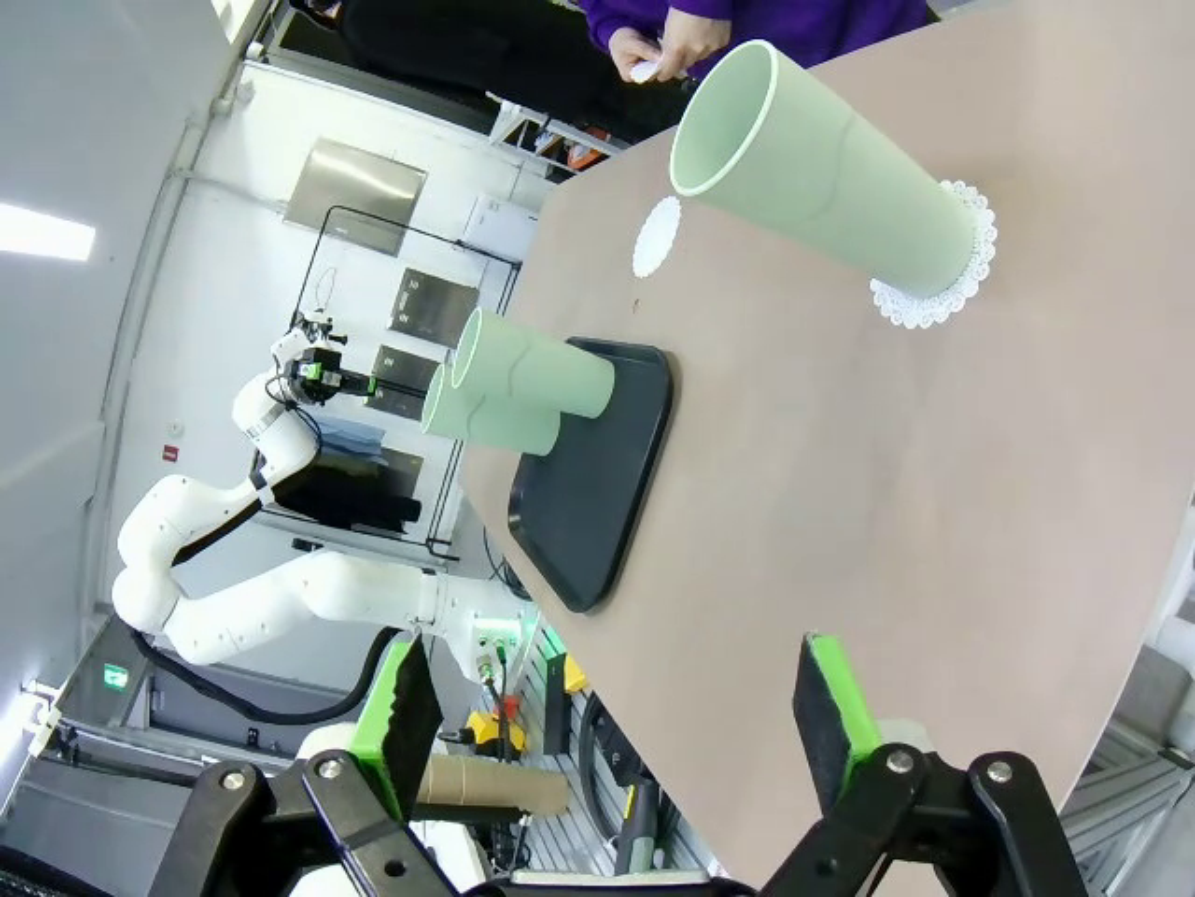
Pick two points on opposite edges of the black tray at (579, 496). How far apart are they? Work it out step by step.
Actual size ≈ 26.3 cm
Opposite edges: (549, 580), (627, 344)
Size in pixels = √((627 - 549)² + (580 - 344)²) = 249 px
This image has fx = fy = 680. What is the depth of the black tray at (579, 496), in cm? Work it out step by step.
Depth = focal length · actual size / size in pixels = 680 · 26.3 / 249 = 71.8 cm
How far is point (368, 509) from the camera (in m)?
4.204
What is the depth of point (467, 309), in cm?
436.0
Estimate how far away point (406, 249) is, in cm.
413.7
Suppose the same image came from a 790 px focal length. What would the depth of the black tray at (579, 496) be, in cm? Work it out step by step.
Depth = focal length · actual size / size in pixels = 790 · 26.3 / 249 = 83.4 cm
